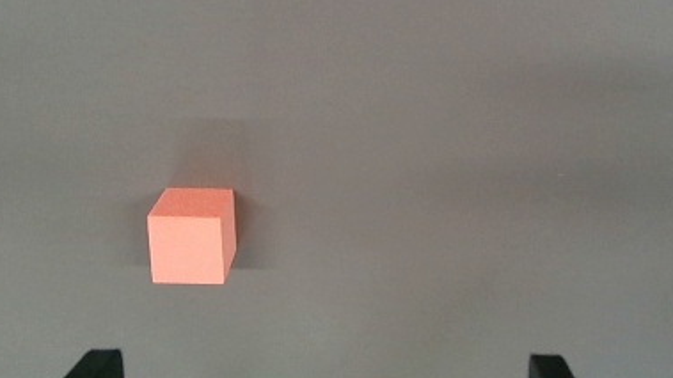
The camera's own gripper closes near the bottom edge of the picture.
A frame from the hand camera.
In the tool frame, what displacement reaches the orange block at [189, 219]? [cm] left 14.0, down 7.0 and forward 39.4
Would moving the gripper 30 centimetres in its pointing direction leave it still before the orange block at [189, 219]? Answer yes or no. Yes.
